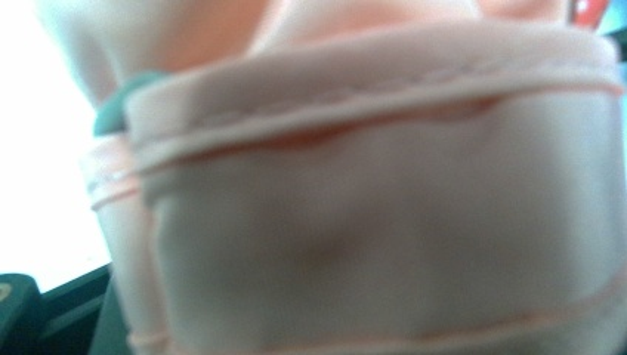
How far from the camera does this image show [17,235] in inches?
7.14

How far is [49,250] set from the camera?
18.0 centimetres

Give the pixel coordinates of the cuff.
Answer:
(385,222)
